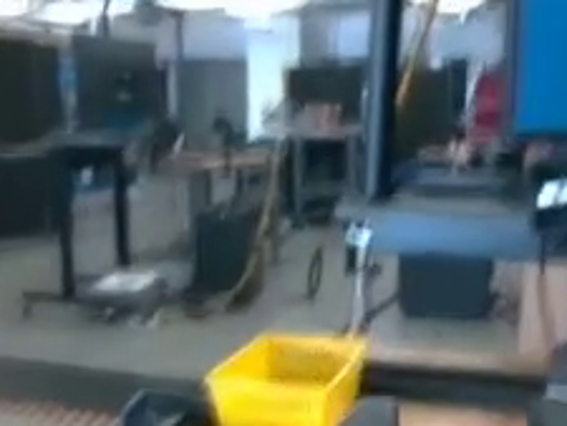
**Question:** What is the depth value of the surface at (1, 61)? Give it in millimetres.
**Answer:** About 4866 mm

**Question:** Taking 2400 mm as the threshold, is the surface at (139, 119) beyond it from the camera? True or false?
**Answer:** True

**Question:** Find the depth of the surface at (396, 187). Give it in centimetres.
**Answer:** About 124.2 cm

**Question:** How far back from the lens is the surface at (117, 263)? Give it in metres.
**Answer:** About 5.031 m

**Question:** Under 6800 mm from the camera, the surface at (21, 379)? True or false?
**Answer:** True

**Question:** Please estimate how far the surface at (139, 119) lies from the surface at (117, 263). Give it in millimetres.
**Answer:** About 862 mm

